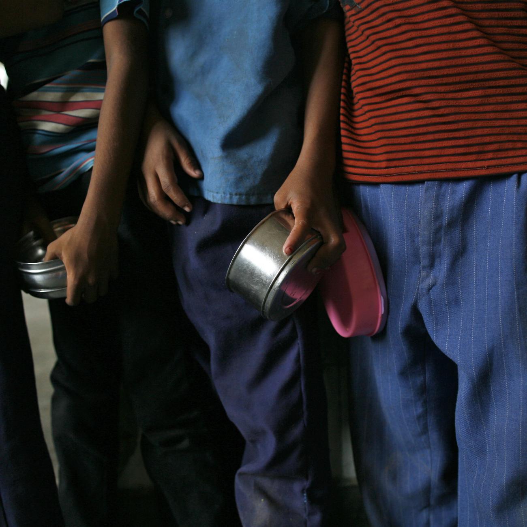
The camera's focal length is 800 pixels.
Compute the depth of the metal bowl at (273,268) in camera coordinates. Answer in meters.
approximately 0.928 m
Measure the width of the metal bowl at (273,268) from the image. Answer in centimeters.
approximately 13.0 cm
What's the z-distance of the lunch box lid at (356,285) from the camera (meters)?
approximately 1.011 m
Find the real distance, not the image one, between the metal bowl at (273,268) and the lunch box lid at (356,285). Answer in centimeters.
approximately 13.6 cm
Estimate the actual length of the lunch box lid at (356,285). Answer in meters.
approximately 0.159 m
